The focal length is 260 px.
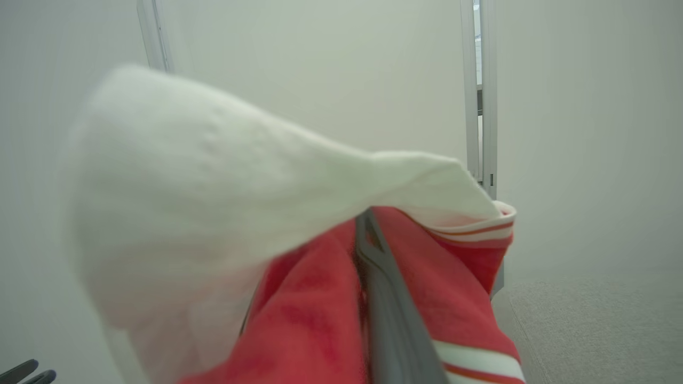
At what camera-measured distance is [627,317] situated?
340mm

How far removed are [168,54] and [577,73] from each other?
4.154 ft

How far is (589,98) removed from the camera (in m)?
0.66

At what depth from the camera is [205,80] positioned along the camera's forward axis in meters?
0.86

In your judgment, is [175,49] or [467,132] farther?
[175,49]

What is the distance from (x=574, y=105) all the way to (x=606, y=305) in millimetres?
542

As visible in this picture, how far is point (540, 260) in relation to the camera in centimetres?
76.3

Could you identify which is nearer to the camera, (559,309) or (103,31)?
(559,309)

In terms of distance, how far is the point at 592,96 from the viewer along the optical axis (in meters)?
0.65

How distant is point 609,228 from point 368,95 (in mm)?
778

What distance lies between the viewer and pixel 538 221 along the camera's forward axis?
74.3 centimetres

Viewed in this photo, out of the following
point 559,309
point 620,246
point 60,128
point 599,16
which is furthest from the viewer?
point 60,128

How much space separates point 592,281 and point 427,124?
0.52 meters

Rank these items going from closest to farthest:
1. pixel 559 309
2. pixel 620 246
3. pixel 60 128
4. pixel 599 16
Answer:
1. pixel 559 309
2. pixel 599 16
3. pixel 620 246
4. pixel 60 128

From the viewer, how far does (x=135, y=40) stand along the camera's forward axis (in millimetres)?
778

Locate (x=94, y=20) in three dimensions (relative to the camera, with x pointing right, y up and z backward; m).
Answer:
(-0.775, 0.539, -0.773)

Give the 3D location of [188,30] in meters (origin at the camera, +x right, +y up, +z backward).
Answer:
(-0.523, 0.552, -0.877)

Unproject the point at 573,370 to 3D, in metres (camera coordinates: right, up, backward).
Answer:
(0.284, -0.220, -0.300)

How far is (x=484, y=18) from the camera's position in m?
0.68

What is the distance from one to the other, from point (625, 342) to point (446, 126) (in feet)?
1.95

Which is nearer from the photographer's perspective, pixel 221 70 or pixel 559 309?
pixel 559 309

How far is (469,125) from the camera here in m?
0.75

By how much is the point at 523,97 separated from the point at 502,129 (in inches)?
3.77
